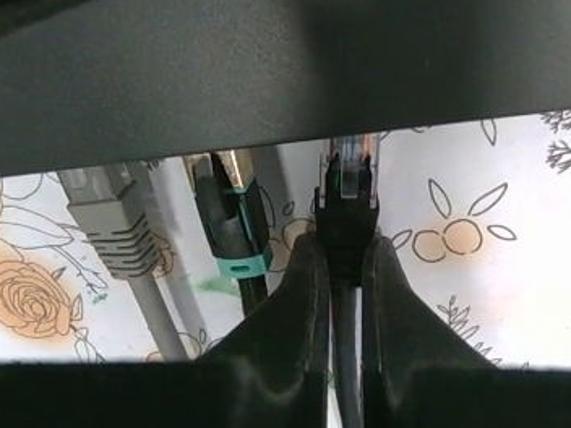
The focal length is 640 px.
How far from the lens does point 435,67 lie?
10.0 centimetres

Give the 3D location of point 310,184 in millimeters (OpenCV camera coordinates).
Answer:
(6, -7, 146)

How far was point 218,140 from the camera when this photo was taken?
0.12 meters

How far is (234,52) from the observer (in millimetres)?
106

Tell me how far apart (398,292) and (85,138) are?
0.210 feet

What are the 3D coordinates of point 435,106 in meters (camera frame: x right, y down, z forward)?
(0.025, -0.018, 0.103)

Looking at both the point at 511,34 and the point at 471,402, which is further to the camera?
the point at 511,34

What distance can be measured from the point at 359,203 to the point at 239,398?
9.5 cm

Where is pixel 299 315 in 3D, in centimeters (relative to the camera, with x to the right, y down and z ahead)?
(0.2, 1.5, 9.6)

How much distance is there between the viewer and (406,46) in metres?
0.10

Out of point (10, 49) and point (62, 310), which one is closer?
point (10, 49)

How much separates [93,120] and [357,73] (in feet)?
0.16

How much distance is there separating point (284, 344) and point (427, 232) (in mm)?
71

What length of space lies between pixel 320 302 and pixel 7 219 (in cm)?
10.1

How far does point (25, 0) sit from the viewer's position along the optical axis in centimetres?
5.0

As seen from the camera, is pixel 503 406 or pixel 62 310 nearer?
pixel 503 406

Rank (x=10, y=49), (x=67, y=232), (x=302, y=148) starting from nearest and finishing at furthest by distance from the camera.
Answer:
(x=10, y=49)
(x=302, y=148)
(x=67, y=232)

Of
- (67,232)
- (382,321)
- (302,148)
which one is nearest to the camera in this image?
(382,321)

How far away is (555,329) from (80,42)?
0.407 ft

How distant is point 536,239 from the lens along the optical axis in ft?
0.46

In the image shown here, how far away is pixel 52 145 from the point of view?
0.12 metres

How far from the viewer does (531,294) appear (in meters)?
0.15

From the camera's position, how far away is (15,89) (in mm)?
120
